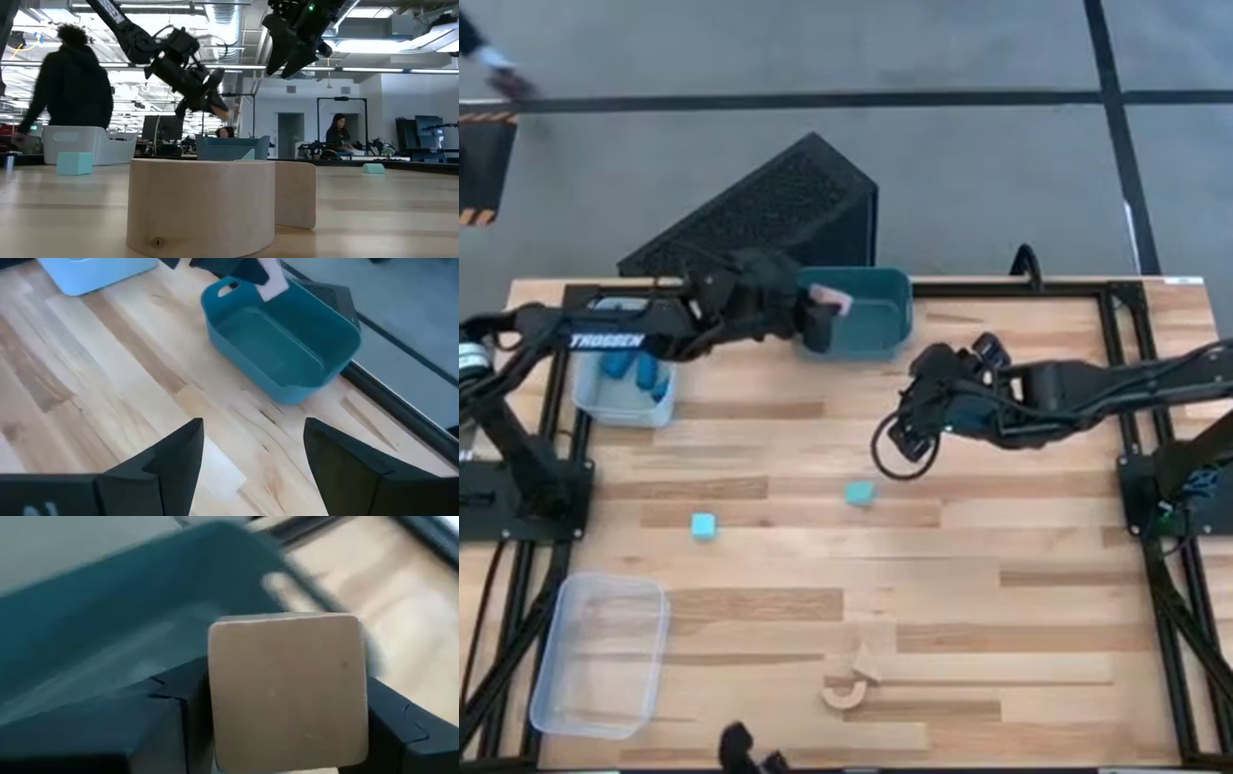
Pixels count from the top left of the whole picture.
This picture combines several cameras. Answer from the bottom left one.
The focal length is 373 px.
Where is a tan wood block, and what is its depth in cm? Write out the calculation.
Position in the image: (287, 693)
Edge pixels: (285, 613), (292, 769)
Apparent size = √((292 - 285)² + (769 - 613)²) = 156 px
Actual size ≈ 3.1 cm
Distance from the camera = focal length · actual size / apparent size = 373 · 3.1 / 156 = 7.4 cm
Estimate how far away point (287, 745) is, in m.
0.074
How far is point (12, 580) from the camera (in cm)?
116.9
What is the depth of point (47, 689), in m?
0.212
